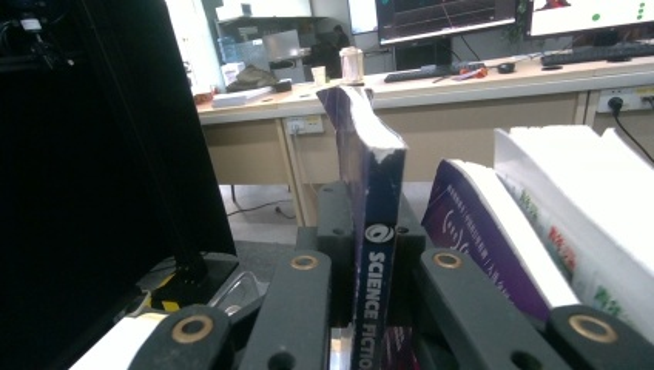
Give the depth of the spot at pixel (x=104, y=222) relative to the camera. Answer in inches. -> About 51.0 inches from the camera.
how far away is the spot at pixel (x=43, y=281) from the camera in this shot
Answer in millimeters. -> It's roughly 1121 millimeters from the lens.
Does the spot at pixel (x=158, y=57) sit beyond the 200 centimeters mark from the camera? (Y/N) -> N.
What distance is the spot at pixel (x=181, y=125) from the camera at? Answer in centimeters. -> 130.2 centimeters, roughly.
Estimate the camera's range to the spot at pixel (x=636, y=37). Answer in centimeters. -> 135.1 centimeters, roughly.
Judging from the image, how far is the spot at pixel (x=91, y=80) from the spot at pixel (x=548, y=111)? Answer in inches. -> The distance is about 65.4 inches.
